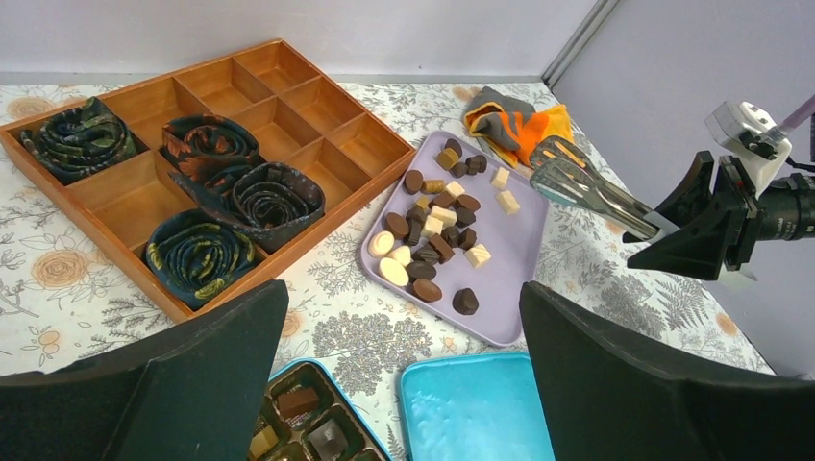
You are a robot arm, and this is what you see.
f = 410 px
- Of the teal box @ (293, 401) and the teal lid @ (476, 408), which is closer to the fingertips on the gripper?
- the teal box
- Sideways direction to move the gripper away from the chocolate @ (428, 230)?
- left
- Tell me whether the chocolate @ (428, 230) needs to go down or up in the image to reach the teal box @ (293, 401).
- down
